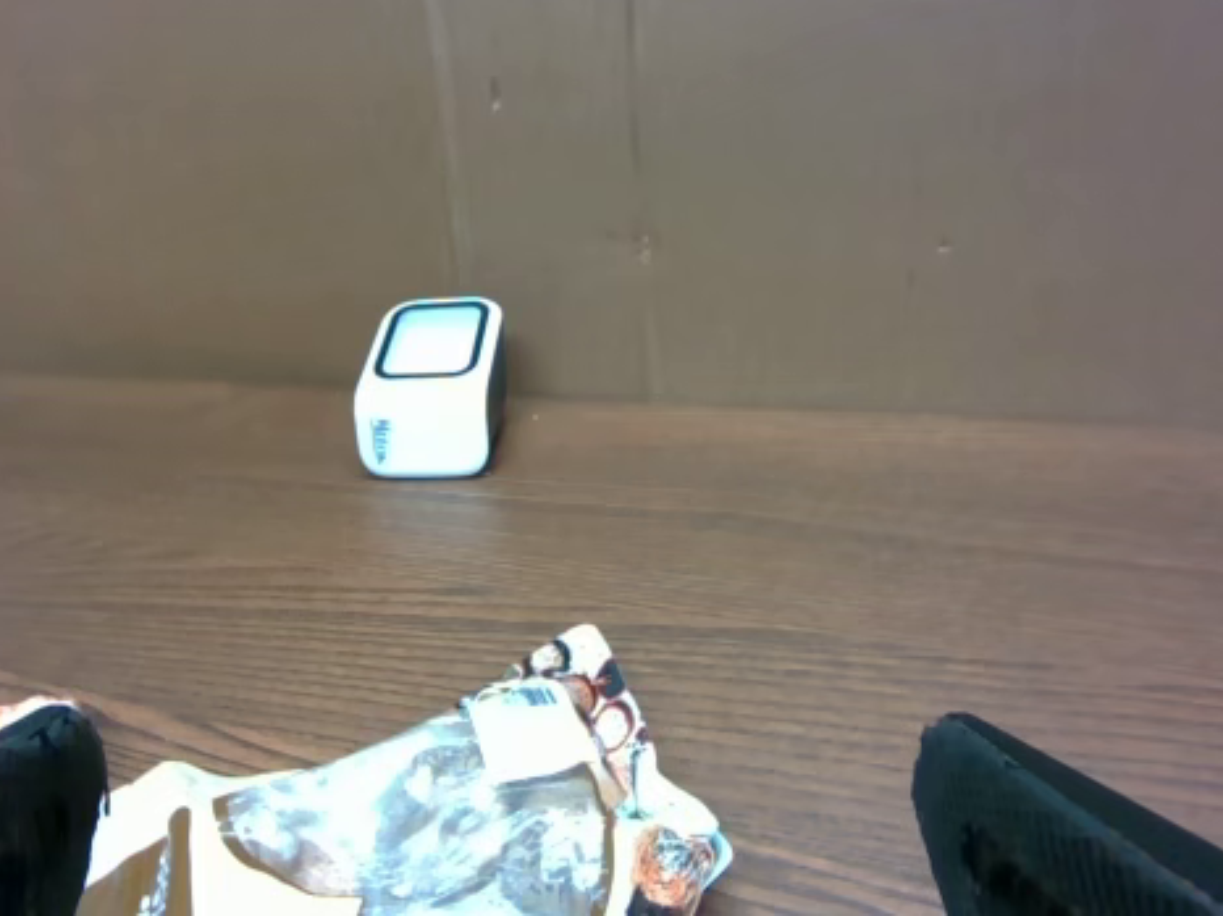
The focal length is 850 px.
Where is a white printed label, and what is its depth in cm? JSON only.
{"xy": [531, 730], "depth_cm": 30.9}
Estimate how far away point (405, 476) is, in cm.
56.7
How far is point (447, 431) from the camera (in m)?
0.549
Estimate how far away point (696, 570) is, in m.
0.442
